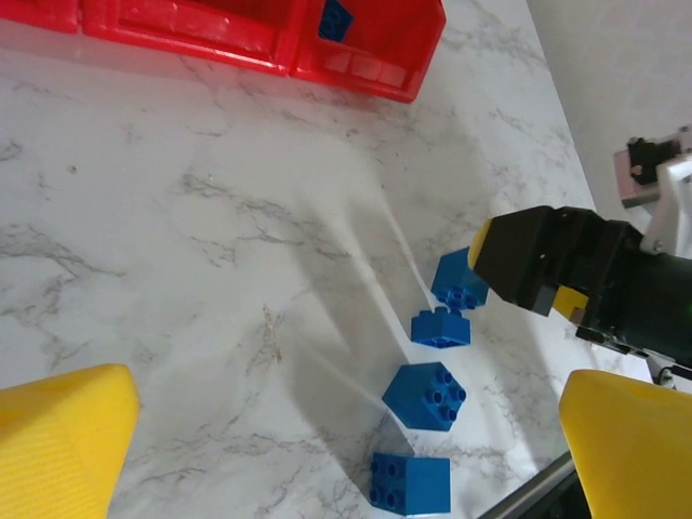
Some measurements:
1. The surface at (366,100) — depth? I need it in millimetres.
365 millimetres
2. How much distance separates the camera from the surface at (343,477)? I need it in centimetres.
25.8 centimetres
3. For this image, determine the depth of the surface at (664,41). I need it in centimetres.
55.1 centimetres
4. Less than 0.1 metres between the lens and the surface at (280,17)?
no
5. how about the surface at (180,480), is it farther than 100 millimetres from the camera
yes
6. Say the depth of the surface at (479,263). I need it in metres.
0.266 metres
